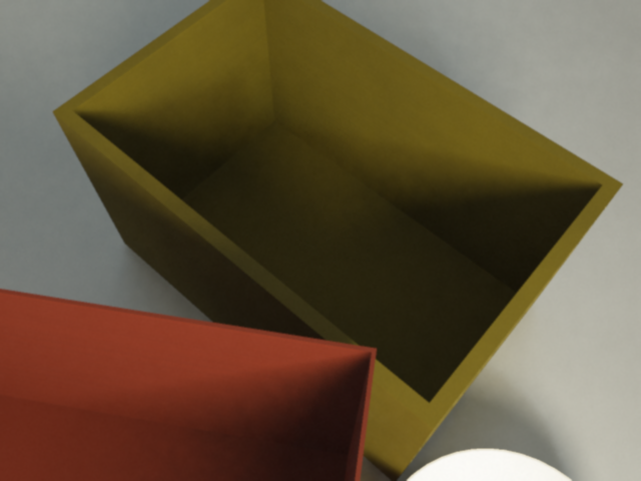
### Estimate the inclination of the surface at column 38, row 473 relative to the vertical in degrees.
approx. 90 deg

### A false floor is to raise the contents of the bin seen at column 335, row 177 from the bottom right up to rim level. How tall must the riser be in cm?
approx. 14 cm

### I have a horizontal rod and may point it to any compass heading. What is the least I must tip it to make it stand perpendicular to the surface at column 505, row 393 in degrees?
approx. 90 deg

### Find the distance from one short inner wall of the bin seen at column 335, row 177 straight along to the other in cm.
approx. 24 cm

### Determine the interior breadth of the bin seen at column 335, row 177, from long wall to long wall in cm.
approx. 15 cm

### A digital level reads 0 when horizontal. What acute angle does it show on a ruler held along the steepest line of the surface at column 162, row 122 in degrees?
approx. 90 deg

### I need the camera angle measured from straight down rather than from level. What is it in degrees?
approx. 29 deg

